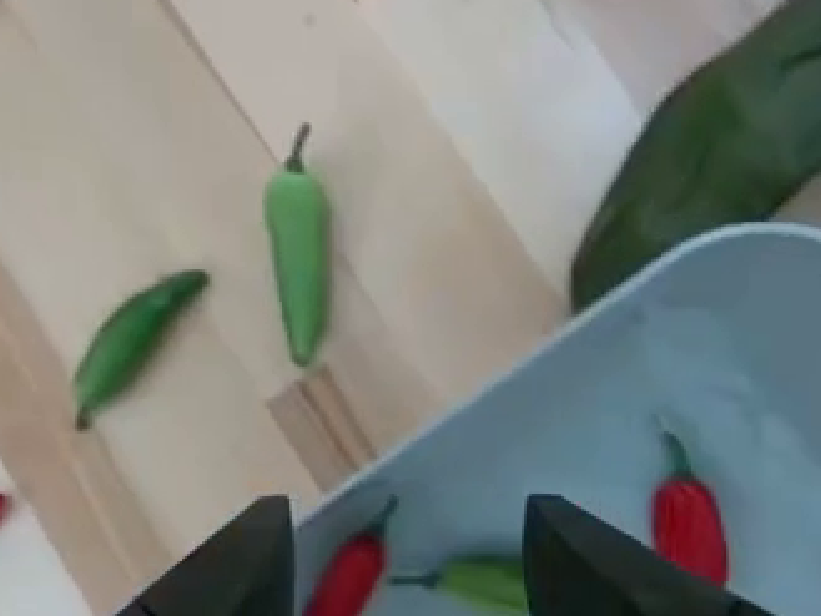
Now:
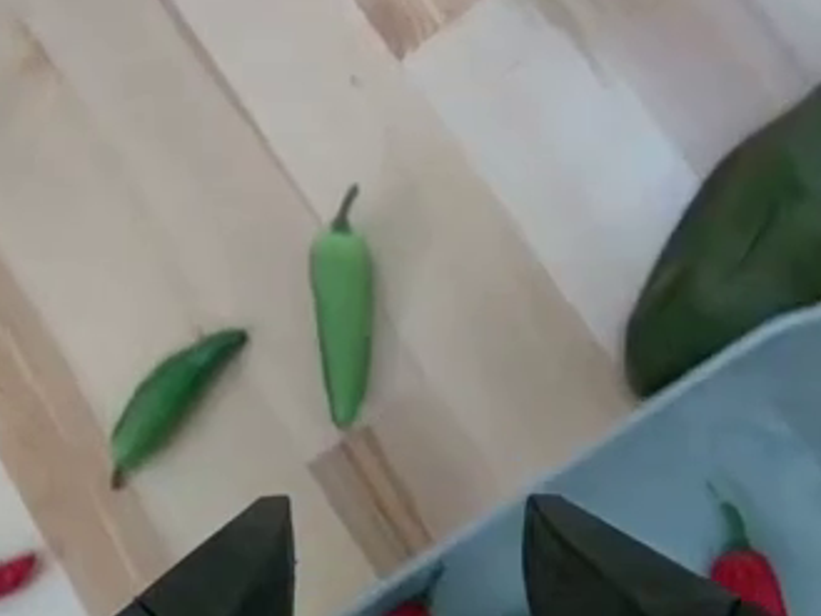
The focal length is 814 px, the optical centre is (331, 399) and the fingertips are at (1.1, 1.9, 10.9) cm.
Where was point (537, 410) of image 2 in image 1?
[484, 344]
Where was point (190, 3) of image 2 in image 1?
out of view
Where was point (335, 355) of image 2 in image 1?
[293, 295]
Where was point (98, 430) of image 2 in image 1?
[62, 373]
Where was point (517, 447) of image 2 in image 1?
[465, 380]
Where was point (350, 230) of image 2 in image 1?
[303, 170]
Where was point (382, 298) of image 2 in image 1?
[337, 238]
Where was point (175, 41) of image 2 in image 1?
out of view
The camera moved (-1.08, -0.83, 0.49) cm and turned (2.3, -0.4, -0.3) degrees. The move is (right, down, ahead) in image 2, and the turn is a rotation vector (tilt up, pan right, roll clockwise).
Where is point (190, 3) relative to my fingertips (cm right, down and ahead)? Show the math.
Same point in image 1: out of view, so can't triangulate
Depth ~ 24.4 cm
Right of the camera = (x - centre x) * depth / focal length = (190 - 331) * 24.4 / 814 = -4.2 cm
Down from the camera = (y - centre y) * depth / focal length = (3 - 399) * 24.4 / 814 = -11.9 cm
From the fingertips = (right, down, depth) - fingertips = (-4.2, -11.9, 24.4) - (1.1, 1.9, 10.9) = (-5.3, -13.8, 13.5) cm
Would closing now pinch that exact spot? no
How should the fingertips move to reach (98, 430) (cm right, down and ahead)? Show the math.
Same point in image 1: (62, 373)
Lens distortion: small
Without the rotation = (62, 373) rotated by (-2.3, 0.4, 0.3) degrees = (68, 404)
Shift in x = 68 - 98 = -30 px
Pixels from centre = 68 - 331 = -263 px
Depth = (focal length * move right - pixels from centre * move ahead) / shift = (814 * (-1.08) - (-263) * 0.49) / (-30) = (-879.12 - (-128.87)) / (-30) = -750.25 / (-30) = 25.0 cm
Right of the camera = (x - centre x) * depth / focal length = (98 - 331) * 25.0 / 814 = -7.2 cm
Down from the camera = (y - centre y) * depth / focal length = (430 - 399) * 25.0 / 814 = 1.0 cm
From the fingertips = (right, down, depth) - fingertips = (-7.2, 1.0, 25.0) - (1.1, 1.9, 10.9) = (-8.3, -0.9, 14.1) cm
Would closing now pinch that exact spot? no
